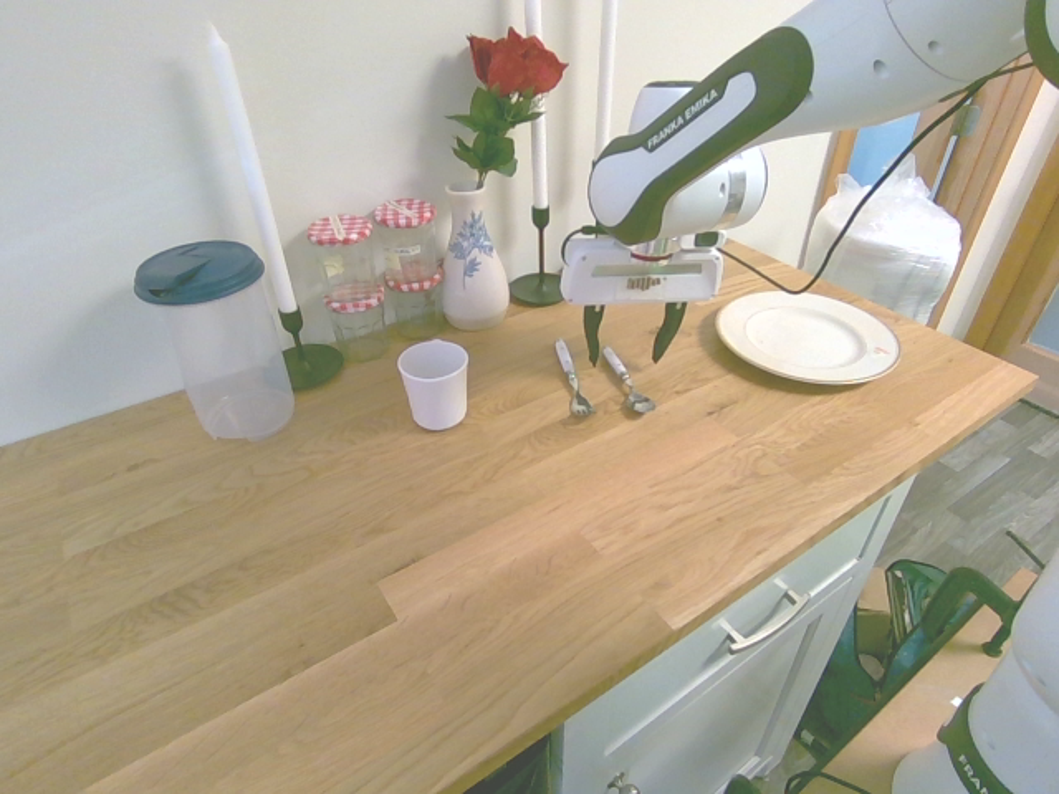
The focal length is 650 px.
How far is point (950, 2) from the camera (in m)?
0.373
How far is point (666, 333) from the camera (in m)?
0.851
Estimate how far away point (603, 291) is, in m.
0.789
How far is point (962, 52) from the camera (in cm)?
39.0
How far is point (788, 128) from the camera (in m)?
0.471
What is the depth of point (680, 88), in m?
0.645
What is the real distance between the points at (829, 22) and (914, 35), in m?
0.054
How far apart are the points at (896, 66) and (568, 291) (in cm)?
42.1
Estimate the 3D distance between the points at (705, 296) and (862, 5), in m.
0.425
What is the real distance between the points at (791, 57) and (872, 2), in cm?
5.2
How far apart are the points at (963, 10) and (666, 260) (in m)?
0.410
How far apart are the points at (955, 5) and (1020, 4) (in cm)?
3.1
